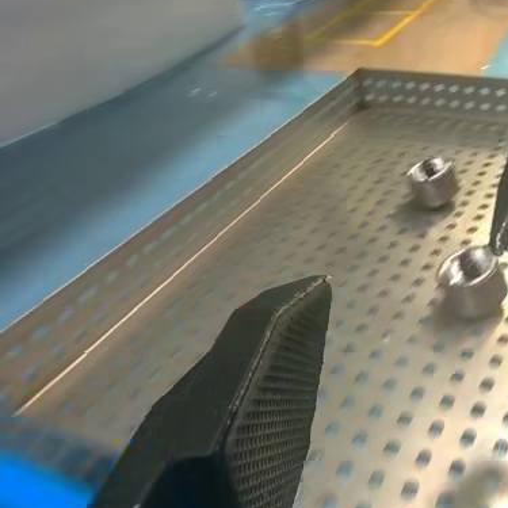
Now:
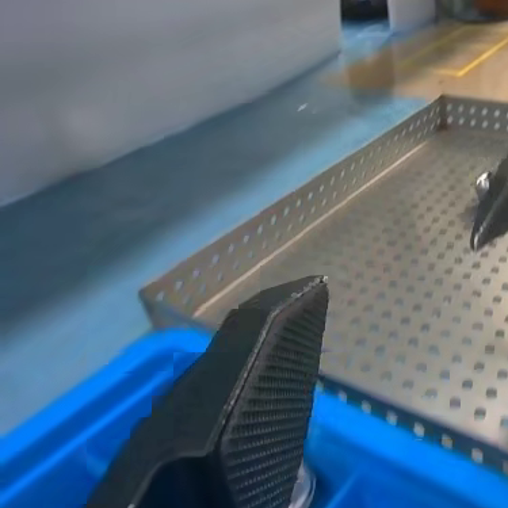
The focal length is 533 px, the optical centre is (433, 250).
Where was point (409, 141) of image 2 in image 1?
[326, 125]
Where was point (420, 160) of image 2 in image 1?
[339, 148]
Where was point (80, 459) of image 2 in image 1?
out of view
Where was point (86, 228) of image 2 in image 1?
out of view
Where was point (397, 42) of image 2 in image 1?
[304, 12]
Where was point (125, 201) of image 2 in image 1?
out of view
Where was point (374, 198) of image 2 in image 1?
[291, 197]
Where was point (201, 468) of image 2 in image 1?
on the gripper
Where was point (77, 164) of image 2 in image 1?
out of view
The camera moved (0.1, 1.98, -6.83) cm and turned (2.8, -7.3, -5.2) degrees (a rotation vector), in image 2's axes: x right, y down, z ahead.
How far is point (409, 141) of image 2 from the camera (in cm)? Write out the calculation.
Same point in image 1: (326, 125)
Lens distortion: small
With the camera's turn undone = (326, 125) rotated by (-2.8, 7.3, 5.2) degrees = (406, 148)
Disparity in y = 148 - 141 = 7 px, too small to triangulate
Depth by eye ≈ 55.8 cm
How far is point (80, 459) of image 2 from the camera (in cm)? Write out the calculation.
Same point in image 1: out of view, so can't triangulate
Depth by eye ≈ 22.2 cm
